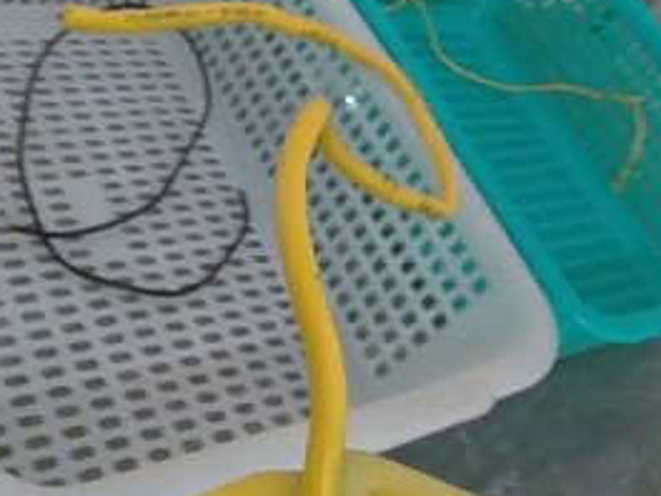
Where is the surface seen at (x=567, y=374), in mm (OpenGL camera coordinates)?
(135, -71, -576)

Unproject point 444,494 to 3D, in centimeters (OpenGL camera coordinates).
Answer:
(1.0, -2.0, -8.5)

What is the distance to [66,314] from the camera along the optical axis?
0.444 metres

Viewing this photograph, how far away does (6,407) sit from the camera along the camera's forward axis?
0.403m

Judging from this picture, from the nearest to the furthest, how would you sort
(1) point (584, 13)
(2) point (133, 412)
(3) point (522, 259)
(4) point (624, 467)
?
(2) point (133, 412), (3) point (522, 259), (4) point (624, 467), (1) point (584, 13)

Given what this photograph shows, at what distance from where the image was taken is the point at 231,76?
55.5cm

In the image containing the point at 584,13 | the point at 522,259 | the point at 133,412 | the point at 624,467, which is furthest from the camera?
the point at 584,13

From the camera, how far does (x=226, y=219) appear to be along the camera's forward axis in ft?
1.702

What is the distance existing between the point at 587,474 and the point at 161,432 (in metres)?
0.238

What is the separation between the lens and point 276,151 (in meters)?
0.533

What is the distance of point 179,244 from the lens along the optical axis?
495 millimetres

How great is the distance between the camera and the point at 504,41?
2.451ft

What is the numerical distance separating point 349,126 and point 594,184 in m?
0.262

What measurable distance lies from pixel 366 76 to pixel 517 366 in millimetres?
168

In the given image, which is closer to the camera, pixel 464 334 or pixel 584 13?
pixel 464 334

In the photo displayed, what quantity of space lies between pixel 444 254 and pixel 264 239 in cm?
10.7

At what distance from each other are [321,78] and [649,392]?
0.903 ft

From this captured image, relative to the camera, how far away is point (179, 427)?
1.422 ft

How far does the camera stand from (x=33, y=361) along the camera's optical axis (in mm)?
420

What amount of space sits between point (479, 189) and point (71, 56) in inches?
9.45

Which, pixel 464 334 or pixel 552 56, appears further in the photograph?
pixel 552 56

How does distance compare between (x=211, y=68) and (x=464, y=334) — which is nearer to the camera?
(x=464, y=334)

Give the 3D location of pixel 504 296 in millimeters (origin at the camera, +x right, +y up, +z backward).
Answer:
(76, -21, -437)
